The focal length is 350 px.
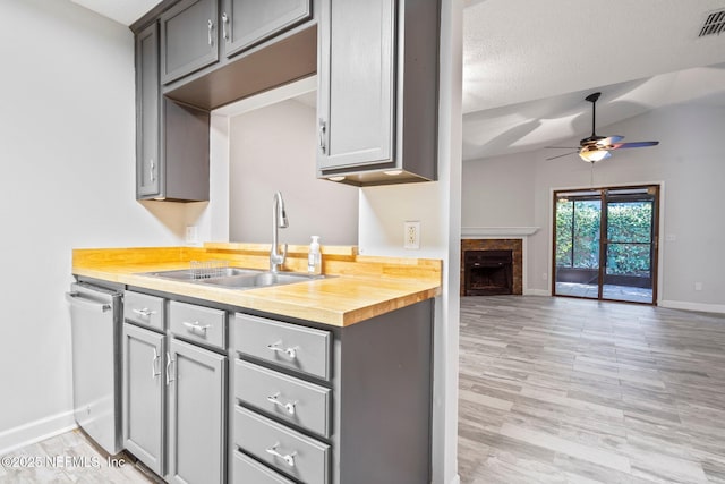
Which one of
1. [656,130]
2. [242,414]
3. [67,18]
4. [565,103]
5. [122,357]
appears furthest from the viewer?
[656,130]

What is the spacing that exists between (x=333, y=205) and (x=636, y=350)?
11.2ft

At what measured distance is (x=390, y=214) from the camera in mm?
1557

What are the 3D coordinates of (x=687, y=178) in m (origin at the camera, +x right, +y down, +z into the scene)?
(5.11, -1.00, 5.55)

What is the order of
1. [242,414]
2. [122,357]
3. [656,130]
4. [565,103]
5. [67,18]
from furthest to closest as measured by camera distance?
[656,130]
[565,103]
[67,18]
[122,357]
[242,414]

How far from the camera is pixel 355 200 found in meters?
4.25

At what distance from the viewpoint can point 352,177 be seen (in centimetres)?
144

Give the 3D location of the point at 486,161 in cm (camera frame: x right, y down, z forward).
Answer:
(257, -167, 731)

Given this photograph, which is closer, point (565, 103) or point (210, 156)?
point (210, 156)

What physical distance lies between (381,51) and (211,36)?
1026 mm

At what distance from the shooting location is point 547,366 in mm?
3029

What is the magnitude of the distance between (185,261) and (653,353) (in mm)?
4291

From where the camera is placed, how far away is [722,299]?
17.6ft

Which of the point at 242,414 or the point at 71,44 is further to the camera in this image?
the point at 71,44

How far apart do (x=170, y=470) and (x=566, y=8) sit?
3153 millimetres

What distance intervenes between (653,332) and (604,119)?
3.62m

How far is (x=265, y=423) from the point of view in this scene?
42.1 inches

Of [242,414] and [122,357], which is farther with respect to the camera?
[122,357]

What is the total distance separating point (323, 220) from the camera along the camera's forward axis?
388cm

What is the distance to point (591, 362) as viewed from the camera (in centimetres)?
315

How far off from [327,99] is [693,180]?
6787 mm

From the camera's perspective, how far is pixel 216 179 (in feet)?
7.82

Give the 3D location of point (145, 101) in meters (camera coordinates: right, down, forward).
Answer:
(-1.32, -0.86, 2.15)
